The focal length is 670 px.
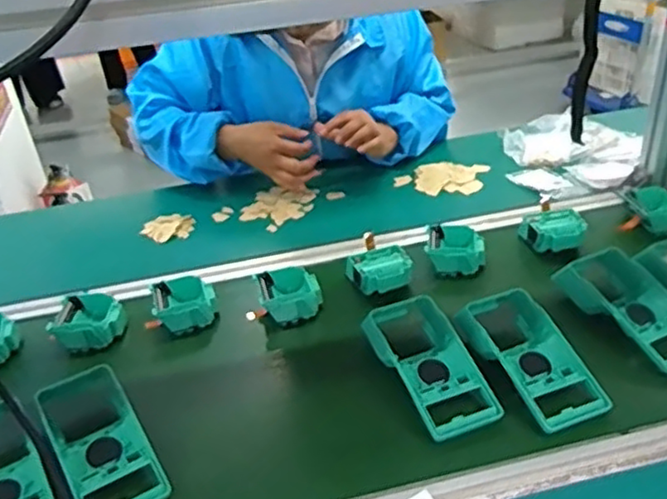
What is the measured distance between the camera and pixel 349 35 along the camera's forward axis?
3.707 feet

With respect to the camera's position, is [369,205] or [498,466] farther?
[369,205]

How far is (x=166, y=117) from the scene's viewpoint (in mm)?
1199

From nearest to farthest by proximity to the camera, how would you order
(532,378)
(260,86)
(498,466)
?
1. (498,466)
2. (532,378)
3. (260,86)

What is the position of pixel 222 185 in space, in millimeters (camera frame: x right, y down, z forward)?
(-206, -118, 1239)

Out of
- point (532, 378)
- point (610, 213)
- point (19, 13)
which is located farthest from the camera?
point (610, 213)

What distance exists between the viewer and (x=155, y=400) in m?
0.738

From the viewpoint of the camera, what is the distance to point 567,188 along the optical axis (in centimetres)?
109.2

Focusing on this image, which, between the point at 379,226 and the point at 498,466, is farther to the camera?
the point at 379,226

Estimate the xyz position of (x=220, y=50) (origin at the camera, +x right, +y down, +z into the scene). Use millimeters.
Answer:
(-197, -348, 1165)

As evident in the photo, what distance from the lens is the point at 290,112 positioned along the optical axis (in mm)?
1174

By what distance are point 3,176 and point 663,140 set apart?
1.677 m

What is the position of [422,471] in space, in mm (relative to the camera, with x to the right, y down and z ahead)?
(86, 214, 640)

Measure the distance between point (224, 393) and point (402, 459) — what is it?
0.215 meters

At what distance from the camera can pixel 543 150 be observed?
47.51 inches

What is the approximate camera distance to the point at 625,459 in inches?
24.77

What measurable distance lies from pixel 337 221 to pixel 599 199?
41.8cm

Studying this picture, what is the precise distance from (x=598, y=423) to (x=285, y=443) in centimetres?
31.8

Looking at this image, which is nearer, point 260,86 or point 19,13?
point 19,13

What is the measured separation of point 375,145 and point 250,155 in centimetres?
21.3

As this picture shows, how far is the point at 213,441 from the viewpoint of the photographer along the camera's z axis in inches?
26.63

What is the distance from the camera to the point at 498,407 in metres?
0.686

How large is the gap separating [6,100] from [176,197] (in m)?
1.095
